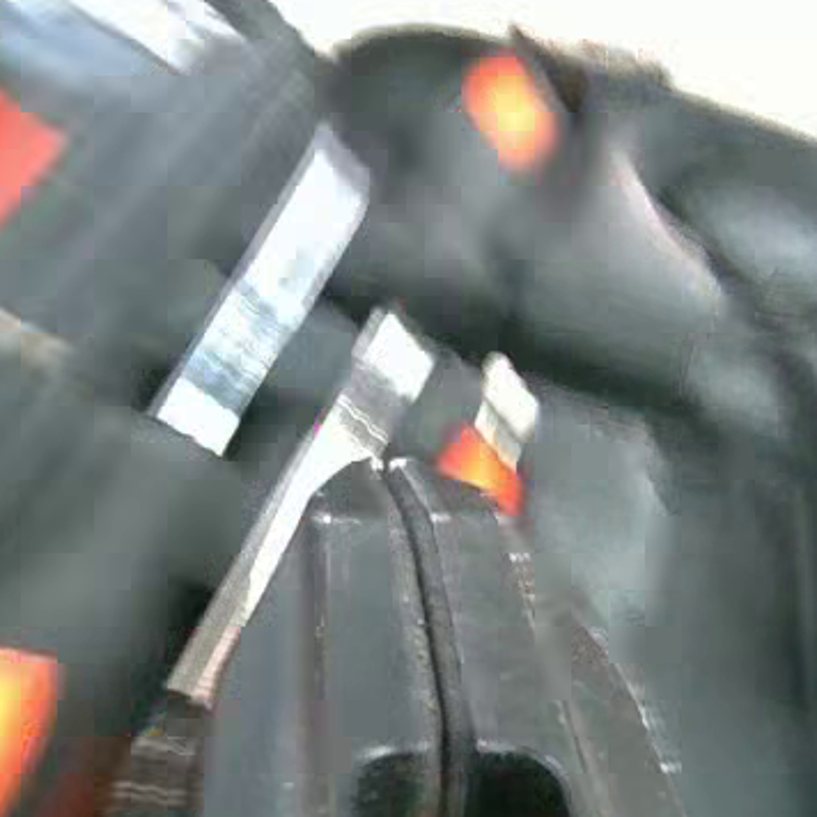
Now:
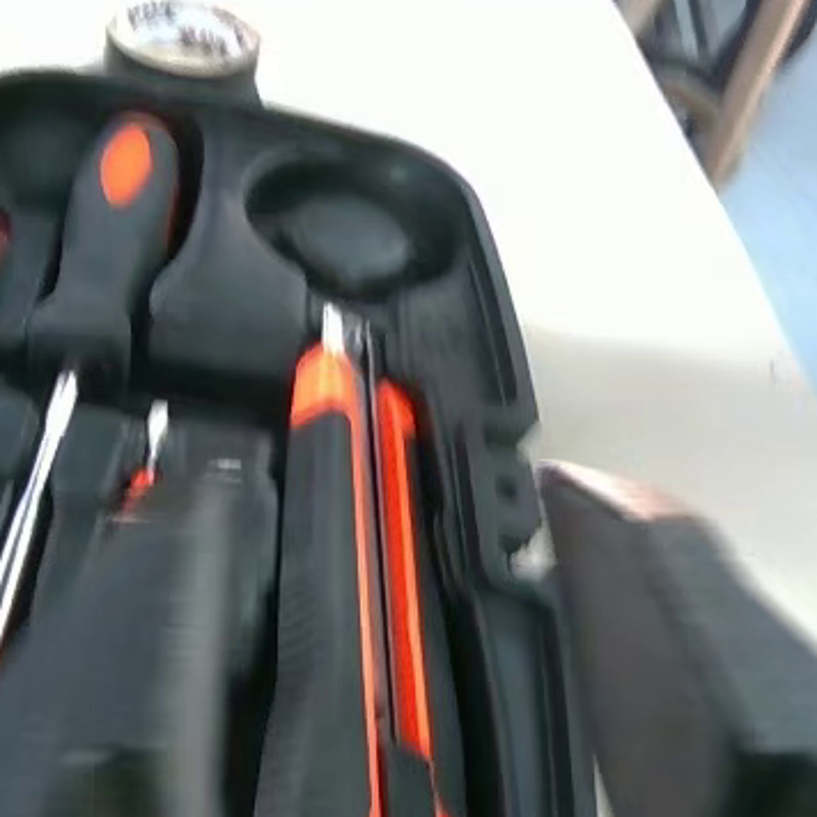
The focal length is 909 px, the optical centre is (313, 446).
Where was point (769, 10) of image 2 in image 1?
out of view
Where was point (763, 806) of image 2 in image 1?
on the gripper
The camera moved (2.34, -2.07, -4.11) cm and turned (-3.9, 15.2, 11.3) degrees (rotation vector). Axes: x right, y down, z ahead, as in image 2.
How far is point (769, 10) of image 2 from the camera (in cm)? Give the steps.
Match in image 1: out of view, so can't triangulate
Depth ≈ 107.9 cm
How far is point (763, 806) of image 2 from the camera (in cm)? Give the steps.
Match in image 1: it moves with the camera, so can't triangulate
Depth ≈ 6.8 cm
